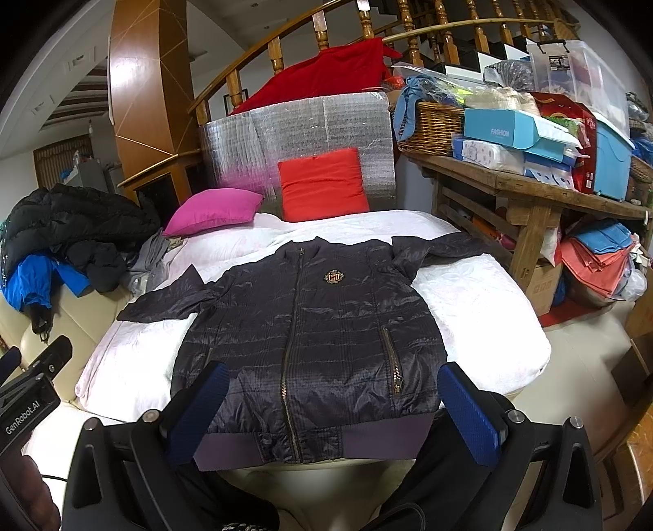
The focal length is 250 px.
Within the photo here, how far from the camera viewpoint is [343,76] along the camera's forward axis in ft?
3.104

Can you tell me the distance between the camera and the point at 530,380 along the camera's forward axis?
37.6 centimetres

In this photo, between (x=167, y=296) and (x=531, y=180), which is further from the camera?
(x=167, y=296)

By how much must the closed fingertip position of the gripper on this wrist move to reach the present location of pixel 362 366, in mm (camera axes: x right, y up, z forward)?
(52, -87, 247)

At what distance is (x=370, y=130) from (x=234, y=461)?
1376 mm

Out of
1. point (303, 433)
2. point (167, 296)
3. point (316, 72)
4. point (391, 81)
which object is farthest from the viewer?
point (316, 72)

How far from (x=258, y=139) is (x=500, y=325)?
4.322 feet

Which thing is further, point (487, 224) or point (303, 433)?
point (487, 224)

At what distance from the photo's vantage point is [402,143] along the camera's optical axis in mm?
901

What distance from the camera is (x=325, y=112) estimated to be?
105.0 centimetres

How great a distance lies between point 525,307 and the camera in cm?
46.9

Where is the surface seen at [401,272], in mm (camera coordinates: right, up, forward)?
(164, 32, 552)

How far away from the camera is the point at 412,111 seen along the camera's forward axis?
73.8cm

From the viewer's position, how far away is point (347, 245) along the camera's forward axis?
741mm

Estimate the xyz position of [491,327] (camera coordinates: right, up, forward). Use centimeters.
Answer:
(33.4, -8.3, 43.4)

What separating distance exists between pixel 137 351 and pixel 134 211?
2.130ft

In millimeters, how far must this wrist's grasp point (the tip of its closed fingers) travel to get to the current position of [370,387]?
260

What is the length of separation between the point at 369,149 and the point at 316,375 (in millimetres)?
1167

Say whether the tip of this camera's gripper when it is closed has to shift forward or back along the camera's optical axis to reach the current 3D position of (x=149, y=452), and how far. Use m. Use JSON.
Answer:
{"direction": "back", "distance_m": 0.081}

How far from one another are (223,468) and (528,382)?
62.2 cm

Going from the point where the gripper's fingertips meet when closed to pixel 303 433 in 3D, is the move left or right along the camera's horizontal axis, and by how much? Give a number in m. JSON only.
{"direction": "left", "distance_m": 0.039}

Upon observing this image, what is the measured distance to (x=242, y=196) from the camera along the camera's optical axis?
1008 millimetres

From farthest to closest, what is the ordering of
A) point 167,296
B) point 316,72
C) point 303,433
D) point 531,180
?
point 316,72 > point 167,296 > point 531,180 > point 303,433

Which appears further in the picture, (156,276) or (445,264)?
(156,276)

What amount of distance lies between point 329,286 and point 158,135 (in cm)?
117.8

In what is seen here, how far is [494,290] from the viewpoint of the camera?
516 mm

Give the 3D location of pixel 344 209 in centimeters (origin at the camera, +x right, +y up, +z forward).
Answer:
(7.0, 34.4, 109.0)
